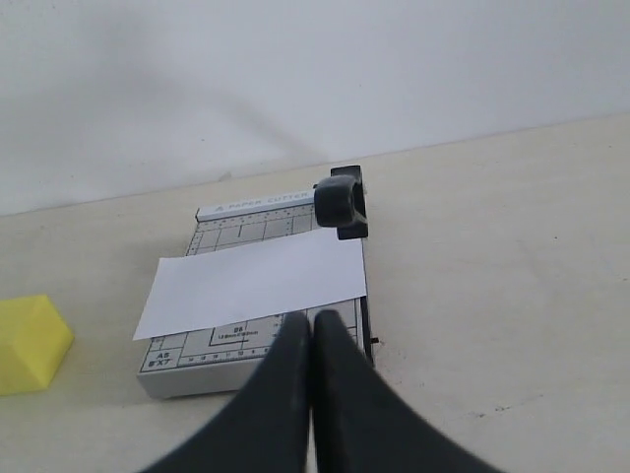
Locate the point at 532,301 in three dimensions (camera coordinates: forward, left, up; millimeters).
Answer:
(405, -181, -71)

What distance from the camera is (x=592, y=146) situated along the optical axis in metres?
0.58

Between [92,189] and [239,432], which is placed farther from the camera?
[92,189]

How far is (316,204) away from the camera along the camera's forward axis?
226 mm

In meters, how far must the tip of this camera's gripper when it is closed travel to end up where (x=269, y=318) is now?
0.29

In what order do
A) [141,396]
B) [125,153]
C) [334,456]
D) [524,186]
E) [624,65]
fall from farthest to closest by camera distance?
[125,153], [624,65], [524,186], [141,396], [334,456]

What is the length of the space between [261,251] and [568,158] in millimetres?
373

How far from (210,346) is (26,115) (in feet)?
1.56

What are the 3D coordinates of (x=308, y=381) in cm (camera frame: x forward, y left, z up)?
(9.3, 0.1, -3.2)

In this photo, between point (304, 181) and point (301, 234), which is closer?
point (301, 234)

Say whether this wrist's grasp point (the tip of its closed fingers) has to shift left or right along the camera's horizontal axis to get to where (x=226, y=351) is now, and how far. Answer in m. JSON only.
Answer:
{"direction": "left", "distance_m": 0.067}

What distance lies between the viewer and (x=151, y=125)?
66.3cm

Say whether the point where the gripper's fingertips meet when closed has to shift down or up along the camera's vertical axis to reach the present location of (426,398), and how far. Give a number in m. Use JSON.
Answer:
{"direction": "down", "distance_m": 0.101}

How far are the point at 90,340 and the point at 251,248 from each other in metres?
0.18

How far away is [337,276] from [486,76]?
13.70 inches

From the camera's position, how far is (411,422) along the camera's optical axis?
0.236ft

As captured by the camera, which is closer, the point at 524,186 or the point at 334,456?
the point at 334,456

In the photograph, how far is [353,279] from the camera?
0.42m

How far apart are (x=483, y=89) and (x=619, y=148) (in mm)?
168

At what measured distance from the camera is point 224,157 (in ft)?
2.26

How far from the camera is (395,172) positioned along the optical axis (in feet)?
2.06

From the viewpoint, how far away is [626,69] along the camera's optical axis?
595mm

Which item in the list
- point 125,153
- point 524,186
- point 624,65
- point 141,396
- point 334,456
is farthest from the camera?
point 125,153

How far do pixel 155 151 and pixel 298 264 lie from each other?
34.5cm

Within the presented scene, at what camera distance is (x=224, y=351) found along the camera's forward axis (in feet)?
1.25

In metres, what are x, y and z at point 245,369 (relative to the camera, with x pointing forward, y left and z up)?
(0.372, 0.052, -0.118)

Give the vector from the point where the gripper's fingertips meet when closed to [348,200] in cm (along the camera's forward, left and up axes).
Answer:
(10.5, -1.7, 3.9)
